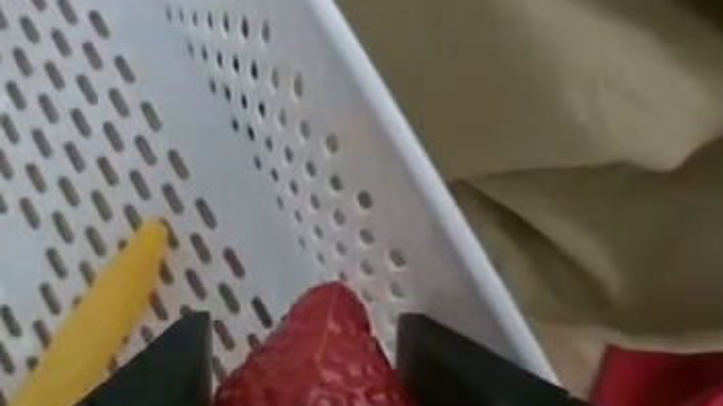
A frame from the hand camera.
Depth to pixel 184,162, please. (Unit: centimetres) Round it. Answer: roughly 17 centimetres
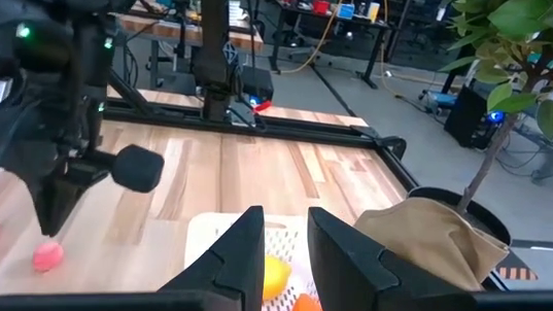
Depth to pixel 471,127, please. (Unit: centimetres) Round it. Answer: roughly 344 centimetres
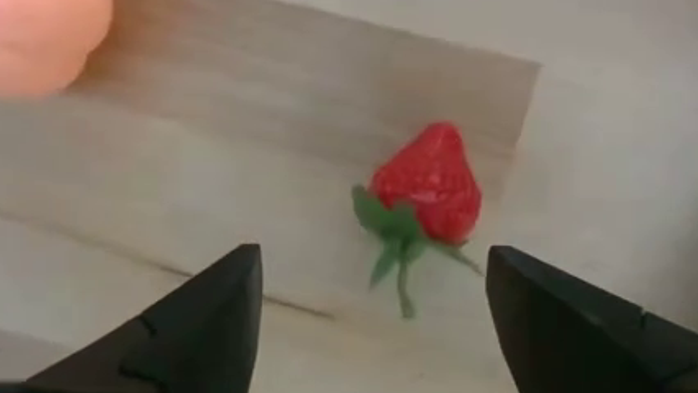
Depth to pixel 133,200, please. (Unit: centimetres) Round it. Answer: roughly 17 centimetres
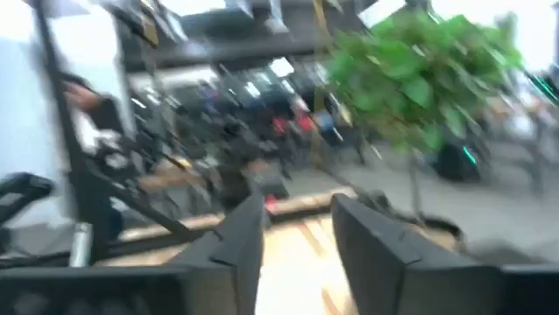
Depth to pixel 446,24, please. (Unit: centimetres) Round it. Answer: roughly 31 centimetres
